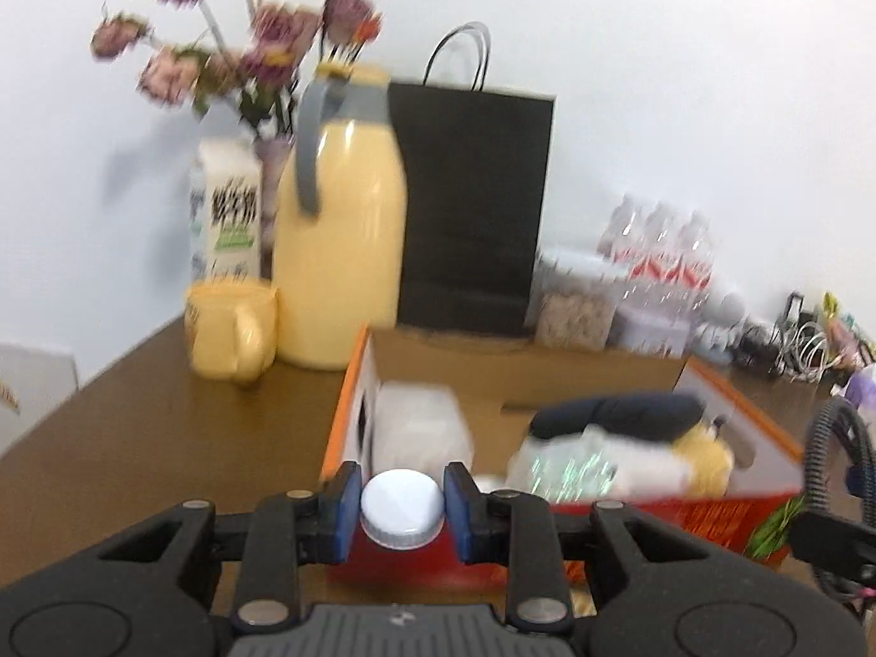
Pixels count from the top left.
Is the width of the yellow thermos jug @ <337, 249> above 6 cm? Yes
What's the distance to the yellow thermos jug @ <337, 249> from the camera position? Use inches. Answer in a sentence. The yellow thermos jug @ <337, 249> is at a depth of 17.7 in.
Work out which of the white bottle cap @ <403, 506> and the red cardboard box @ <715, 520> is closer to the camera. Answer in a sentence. When the white bottle cap @ <403, 506> and the red cardboard box @ <715, 520> are compared by distance to the camera, the closer is the white bottle cap.
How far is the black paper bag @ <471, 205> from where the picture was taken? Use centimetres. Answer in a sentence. The range from the camera to the black paper bag @ <471, 205> is 57.0 cm.
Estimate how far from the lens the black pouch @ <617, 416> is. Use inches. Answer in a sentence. The black pouch @ <617, 416> lies at roughly 12.4 in from the camera.
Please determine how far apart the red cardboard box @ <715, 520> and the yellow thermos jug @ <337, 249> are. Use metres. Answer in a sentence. Measured point to point, the red cardboard box @ <715, 520> and the yellow thermos jug @ <337, 249> are 0.389 m apart.
